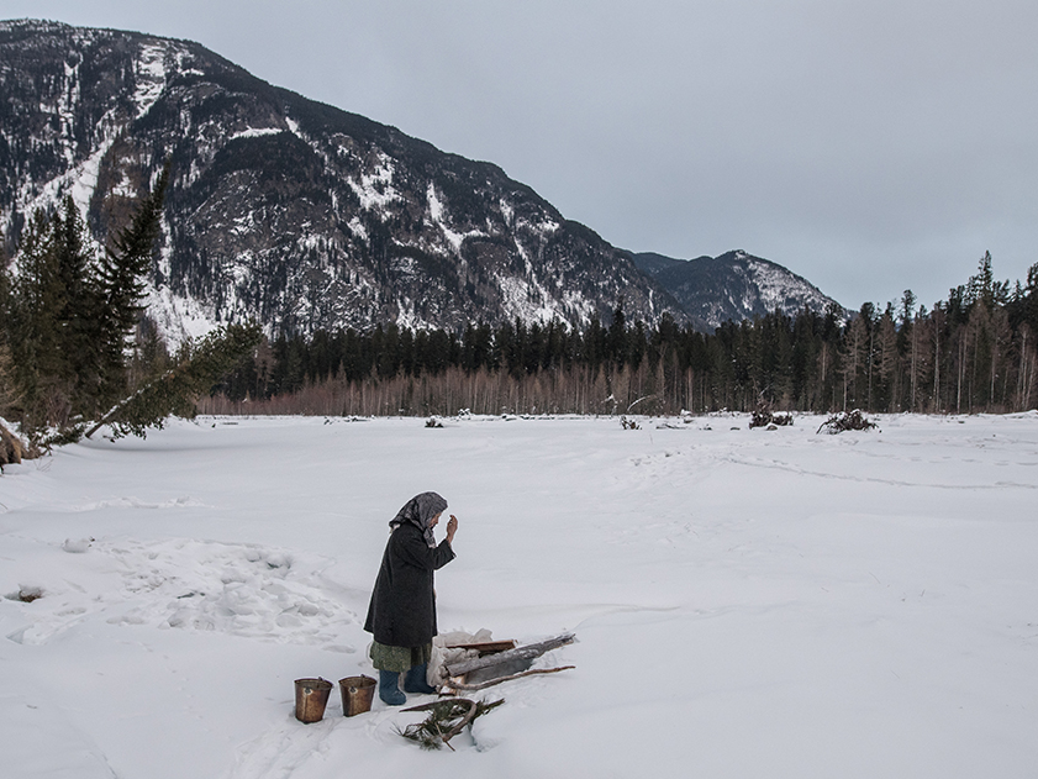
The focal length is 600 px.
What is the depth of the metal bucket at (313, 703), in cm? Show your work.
Edges: (313, 678), (313, 722)
Physical size ≈ 33.0 cm
Apparent size = 722 - 678 = 44 px
Depth = focal length × physical size / apparent size = 600 × 33.0 / 44 = 450.0 cm
